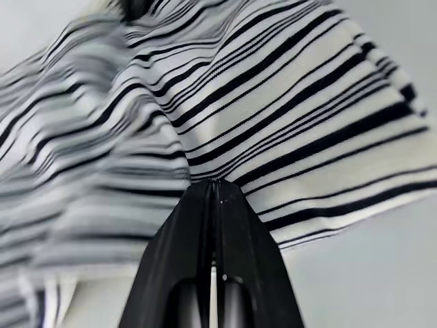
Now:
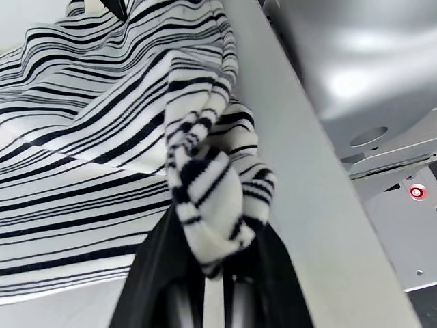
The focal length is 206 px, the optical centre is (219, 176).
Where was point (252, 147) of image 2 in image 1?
moved
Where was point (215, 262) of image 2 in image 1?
moved
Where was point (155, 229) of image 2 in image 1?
on the gripper
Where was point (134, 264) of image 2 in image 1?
on the gripper
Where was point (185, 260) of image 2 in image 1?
on the gripper
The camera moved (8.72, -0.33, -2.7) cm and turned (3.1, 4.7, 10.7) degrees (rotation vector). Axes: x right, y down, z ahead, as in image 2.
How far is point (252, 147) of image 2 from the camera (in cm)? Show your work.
Match in image 1: it moved, so can't triangulate
Estimated depth ≈ 8.3 cm
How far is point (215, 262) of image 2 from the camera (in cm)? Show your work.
Match in image 1: it moved, so can't triangulate
Estimated depth ≈ 6.0 cm
